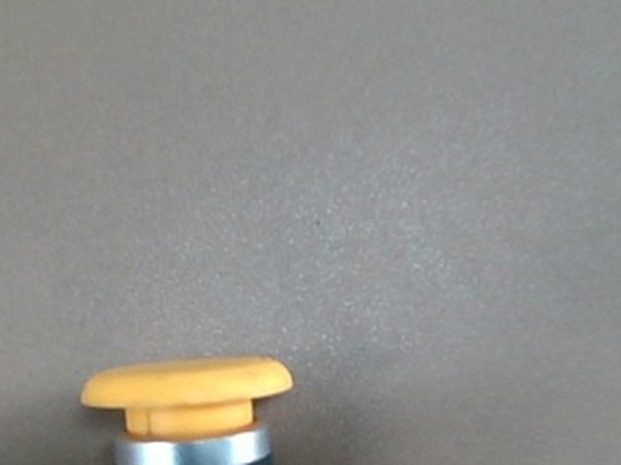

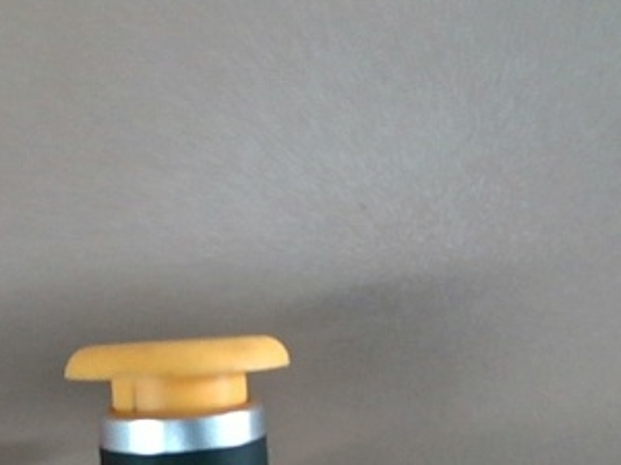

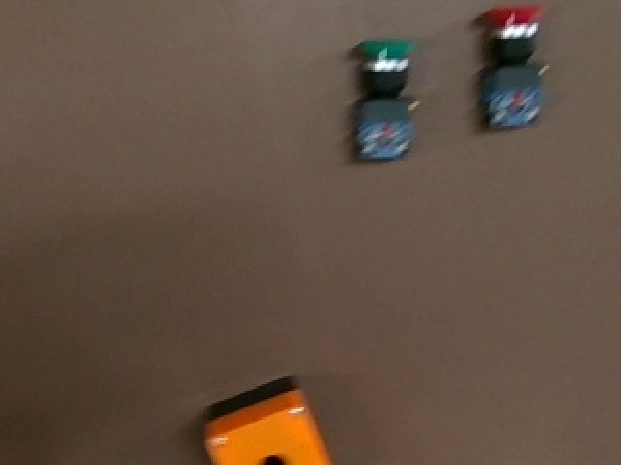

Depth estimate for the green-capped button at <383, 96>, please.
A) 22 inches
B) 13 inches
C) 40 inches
A
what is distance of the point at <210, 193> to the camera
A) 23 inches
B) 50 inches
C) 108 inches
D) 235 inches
A
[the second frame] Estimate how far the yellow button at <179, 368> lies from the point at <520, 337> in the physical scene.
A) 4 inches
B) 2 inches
A
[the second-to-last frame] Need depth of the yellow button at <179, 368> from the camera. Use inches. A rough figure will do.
5 inches
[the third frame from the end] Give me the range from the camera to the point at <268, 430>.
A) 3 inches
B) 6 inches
B
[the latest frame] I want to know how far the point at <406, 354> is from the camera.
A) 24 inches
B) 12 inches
A
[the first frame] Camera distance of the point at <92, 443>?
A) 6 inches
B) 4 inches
A
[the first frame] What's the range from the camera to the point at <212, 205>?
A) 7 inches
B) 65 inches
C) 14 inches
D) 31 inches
A
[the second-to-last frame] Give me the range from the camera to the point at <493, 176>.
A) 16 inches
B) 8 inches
B
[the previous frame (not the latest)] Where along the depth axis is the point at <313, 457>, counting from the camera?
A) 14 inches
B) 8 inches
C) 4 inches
B
